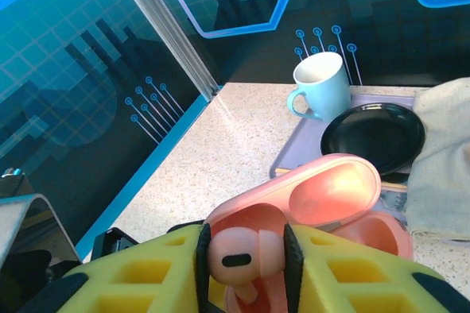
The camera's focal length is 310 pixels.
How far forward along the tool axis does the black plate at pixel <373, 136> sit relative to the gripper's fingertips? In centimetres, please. Roughly 35.8 cm
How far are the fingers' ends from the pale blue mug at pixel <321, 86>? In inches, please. Roughly 16.9 in
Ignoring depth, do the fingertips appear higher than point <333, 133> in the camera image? No
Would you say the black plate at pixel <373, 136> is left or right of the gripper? Right
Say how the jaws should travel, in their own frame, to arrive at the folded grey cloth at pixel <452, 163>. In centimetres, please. 24.3 cm to the right, 12.7 cm down, 23.6 cm forward
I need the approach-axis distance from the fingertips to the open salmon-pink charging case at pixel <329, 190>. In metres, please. Roughly 0.011 m
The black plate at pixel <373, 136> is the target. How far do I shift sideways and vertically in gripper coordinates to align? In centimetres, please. 20.0 cm to the right, 15.6 cm down
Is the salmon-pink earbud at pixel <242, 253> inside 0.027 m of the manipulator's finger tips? Yes
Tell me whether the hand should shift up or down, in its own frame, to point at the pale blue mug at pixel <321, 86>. Down
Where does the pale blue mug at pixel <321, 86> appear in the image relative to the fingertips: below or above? Above
